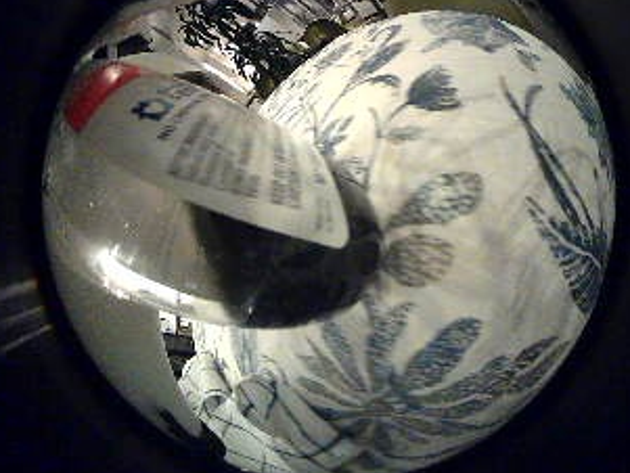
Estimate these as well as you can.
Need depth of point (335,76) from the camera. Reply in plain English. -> The camera sees point (335,76) at a depth of 0.111m.
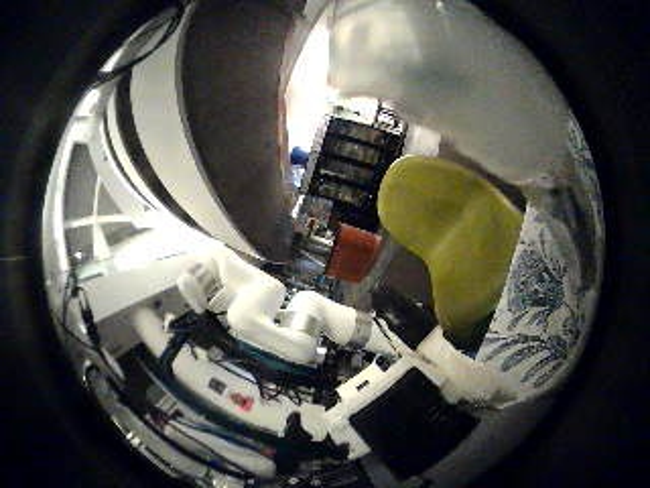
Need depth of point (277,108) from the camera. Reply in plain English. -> The camera sees point (277,108) at a depth of 1.924m.
